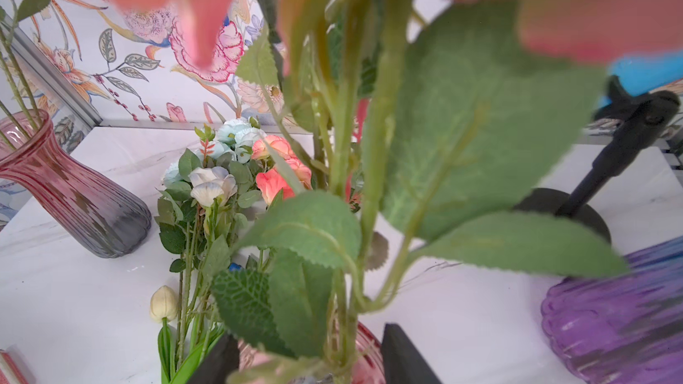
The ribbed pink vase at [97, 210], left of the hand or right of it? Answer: The side of the gripper that the ribbed pink vase at [97, 210] is on is the left.
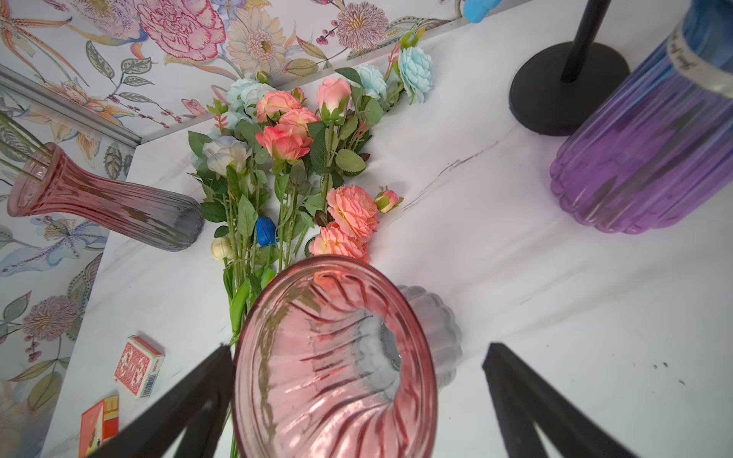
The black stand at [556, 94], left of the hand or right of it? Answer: The side of the gripper that the black stand at [556, 94] is on is the right.
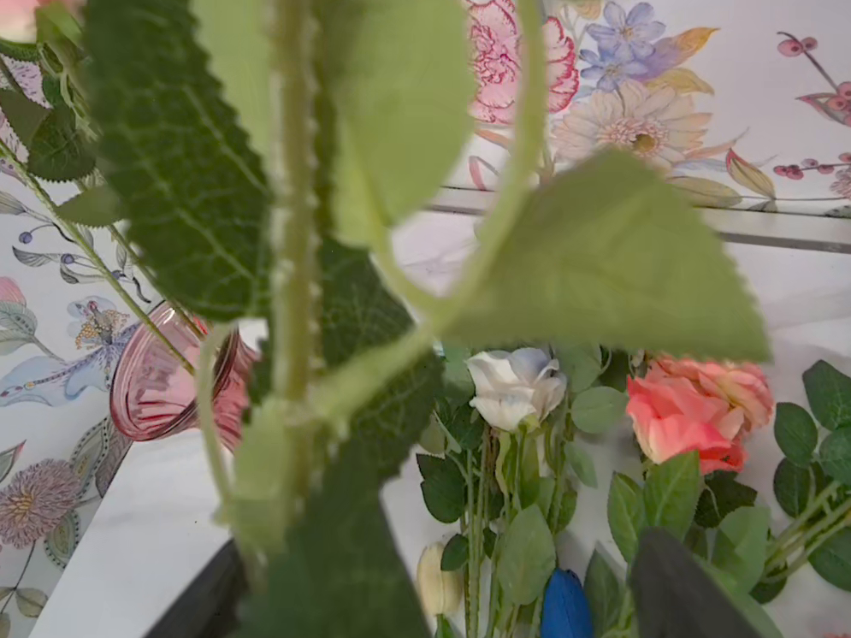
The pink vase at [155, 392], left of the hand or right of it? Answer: The side of the gripper that the pink vase at [155, 392] is on is the left.
